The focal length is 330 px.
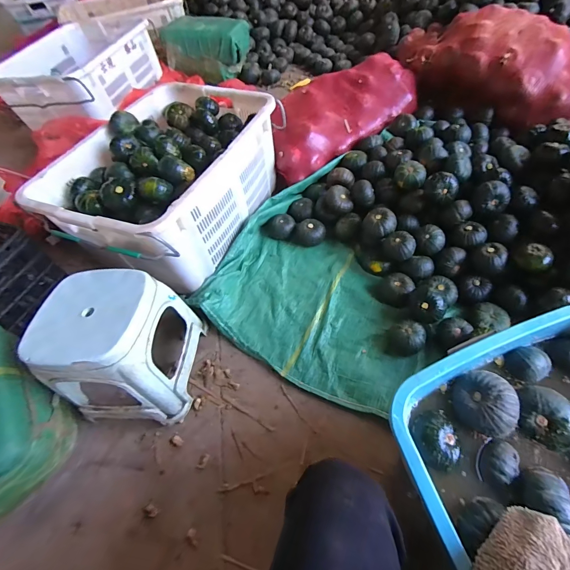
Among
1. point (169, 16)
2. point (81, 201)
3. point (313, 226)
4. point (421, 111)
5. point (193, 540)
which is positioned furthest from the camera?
point (169, 16)

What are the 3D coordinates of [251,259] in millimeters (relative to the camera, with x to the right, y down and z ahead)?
(-104, -88, 1125)

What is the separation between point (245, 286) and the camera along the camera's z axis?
3.508 ft

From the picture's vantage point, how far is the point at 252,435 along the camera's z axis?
80.8 cm

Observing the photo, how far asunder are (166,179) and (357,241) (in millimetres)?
585

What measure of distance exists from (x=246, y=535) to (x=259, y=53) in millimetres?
2228

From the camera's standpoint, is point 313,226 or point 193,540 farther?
point 313,226

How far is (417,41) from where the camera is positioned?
56.33 inches

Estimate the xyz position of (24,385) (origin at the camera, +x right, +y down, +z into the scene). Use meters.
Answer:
(-0.519, 0.200, 0.745)

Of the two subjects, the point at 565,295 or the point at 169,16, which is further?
the point at 169,16

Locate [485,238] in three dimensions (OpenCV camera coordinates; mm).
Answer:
(581, -136, 880)

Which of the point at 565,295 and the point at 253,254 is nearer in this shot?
the point at 565,295

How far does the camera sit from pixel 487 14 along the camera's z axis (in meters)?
1.086

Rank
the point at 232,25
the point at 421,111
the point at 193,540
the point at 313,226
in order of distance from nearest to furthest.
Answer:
the point at 193,540 → the point at 313,226 → the point at 421,111 → the point at 232,25

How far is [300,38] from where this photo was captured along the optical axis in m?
1.877

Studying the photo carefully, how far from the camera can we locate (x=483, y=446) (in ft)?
1.626

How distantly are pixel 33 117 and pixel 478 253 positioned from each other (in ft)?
6.000

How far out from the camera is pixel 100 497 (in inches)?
31.24

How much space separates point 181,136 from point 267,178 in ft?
0.986

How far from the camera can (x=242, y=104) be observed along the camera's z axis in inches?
43.87

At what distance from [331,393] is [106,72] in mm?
1518

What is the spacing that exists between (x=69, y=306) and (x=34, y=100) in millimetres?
1095

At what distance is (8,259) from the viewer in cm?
92.3
